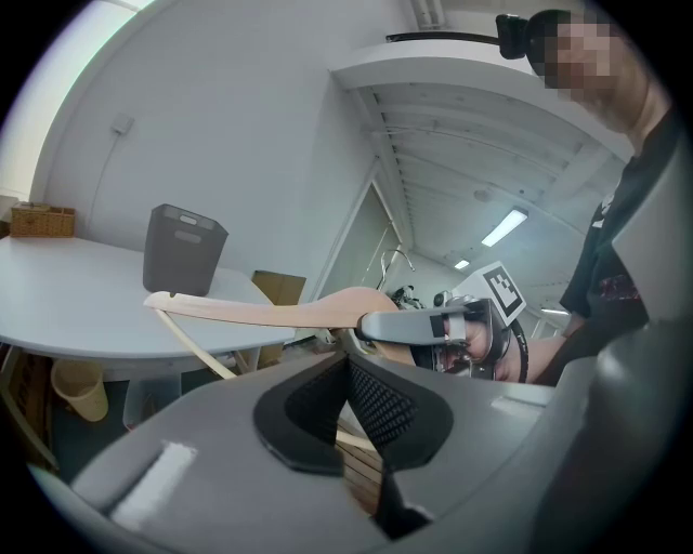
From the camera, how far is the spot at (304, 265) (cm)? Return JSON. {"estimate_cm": 168.1}
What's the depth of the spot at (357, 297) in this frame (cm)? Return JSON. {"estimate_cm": 16.4}
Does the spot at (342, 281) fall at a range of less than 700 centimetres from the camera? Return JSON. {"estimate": true}
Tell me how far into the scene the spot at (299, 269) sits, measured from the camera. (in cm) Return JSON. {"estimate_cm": 163.6}
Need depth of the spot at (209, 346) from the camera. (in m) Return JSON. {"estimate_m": 0.317}
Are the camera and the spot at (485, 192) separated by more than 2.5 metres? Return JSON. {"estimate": false}
